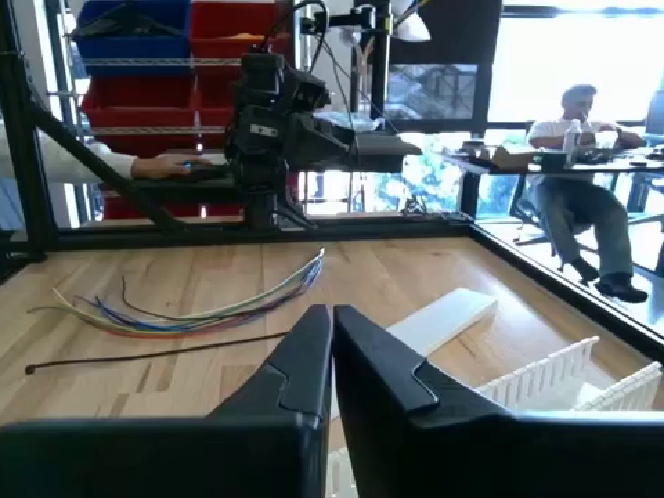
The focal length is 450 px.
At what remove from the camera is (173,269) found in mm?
631

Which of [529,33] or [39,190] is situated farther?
[529,33]

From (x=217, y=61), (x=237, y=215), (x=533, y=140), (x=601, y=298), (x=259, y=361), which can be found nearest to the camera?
(x=259, y=361)

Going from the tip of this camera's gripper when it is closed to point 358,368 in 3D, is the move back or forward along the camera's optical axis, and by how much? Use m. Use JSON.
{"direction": "back", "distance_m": 0.030}

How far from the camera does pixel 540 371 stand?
35.2 cm

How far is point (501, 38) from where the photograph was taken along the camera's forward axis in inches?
136.91

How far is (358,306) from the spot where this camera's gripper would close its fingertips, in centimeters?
42.6

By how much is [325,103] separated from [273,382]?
23.93 inches

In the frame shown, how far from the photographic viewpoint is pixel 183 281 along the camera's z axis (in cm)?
58.9

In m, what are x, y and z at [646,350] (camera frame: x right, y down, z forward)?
(0.305, 0.099, 0.459)

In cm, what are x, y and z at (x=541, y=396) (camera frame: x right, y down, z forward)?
(16.2, 11.5, 36.0)

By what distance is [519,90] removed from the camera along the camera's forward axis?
3.617 meters

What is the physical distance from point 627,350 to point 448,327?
6.76 inches

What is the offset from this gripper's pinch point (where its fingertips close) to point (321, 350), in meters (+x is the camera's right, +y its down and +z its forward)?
(-0.003, -0.001, -0.032)

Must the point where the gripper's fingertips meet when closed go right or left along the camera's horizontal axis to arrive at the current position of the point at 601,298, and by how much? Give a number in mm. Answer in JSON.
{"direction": "right", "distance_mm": 307}

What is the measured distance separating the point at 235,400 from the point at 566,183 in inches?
106.39

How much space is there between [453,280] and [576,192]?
2077mm

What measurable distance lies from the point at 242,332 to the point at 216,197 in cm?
40.5

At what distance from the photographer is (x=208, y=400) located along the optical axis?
0.363 meters

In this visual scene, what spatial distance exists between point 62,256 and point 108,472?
76.1 cm

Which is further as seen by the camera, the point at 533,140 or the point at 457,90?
the point at 457,90

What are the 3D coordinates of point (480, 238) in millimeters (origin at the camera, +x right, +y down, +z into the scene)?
(243, -17, 763)

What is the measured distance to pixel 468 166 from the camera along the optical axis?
2174mm

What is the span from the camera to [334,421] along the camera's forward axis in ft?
1.136

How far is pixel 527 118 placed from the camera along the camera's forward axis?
3686 millimetres

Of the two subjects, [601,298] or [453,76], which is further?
[453,76]

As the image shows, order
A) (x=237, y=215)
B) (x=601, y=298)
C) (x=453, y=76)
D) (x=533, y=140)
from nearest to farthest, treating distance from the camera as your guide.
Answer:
(x=601, y=298) → (x=237, y=215) → (x=533, y=140) → (x=453, y=76)
